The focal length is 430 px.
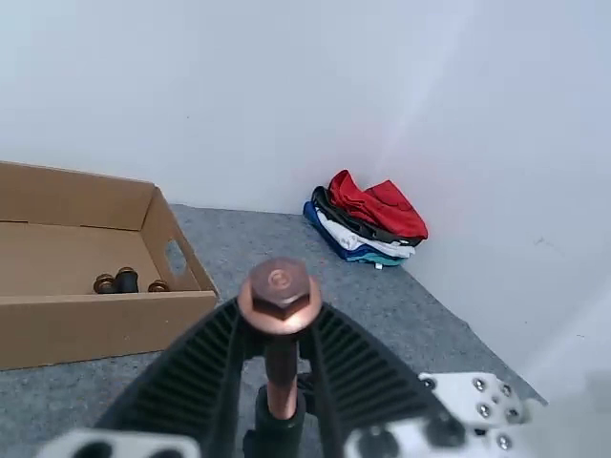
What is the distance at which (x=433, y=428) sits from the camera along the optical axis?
0.077 m

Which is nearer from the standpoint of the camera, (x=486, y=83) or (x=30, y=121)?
(x=30, y=121)

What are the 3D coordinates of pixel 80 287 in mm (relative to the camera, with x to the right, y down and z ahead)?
(-206, 54, 399)

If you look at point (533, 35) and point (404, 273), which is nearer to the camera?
point (533, 35)

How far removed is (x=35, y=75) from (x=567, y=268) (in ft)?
2.318

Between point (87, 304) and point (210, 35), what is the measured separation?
358 mm

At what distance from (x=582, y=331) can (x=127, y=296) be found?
0.603 metres

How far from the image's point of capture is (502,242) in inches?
27.24

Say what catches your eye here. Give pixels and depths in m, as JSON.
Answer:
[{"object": "bolt", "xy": [280, 286], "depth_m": 0.113}]

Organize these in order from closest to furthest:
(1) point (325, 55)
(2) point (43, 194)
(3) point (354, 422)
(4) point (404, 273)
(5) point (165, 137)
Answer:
1. (3) point (354, 422)
2. (2) point (43, 194)
3. (5) point (165, 137)
4. (1) point (325, 55)
5. (4) point (404, 273)

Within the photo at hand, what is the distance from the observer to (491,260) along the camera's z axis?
0.705 m

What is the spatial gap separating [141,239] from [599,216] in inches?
23.64

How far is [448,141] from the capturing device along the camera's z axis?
2.509 ft

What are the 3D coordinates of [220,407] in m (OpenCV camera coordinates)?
(-0.017, 0.036, 0.088)

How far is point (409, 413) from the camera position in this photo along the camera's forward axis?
82mm

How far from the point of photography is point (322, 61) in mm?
637

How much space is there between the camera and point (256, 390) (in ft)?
1.299

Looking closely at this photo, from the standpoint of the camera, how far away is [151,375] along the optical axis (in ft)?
0.300
